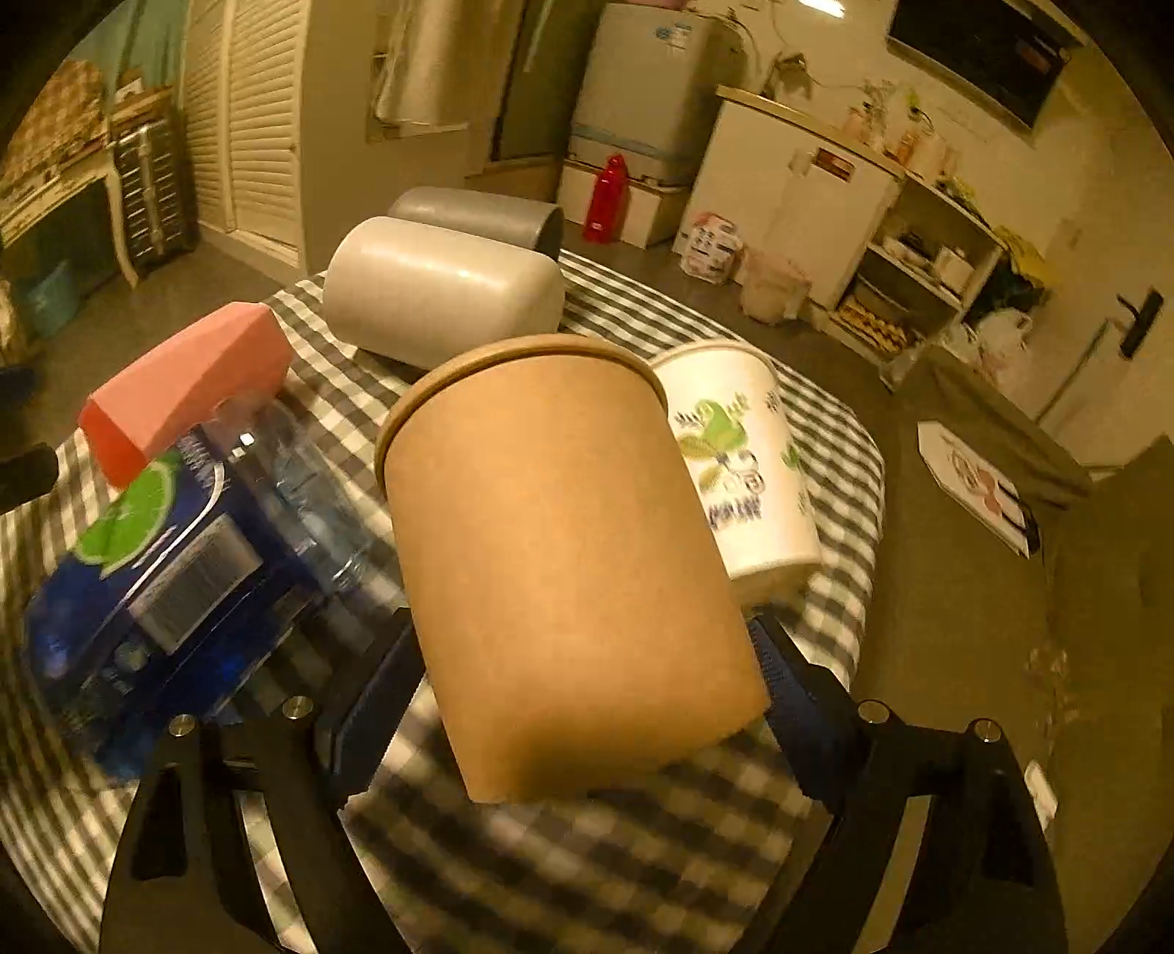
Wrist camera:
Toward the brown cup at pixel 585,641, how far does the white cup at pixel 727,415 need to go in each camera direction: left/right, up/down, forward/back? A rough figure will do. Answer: 5 centimeters left, then 5 centimeters down, then 7 centimeters back
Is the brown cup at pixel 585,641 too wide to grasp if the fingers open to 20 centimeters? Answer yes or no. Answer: no
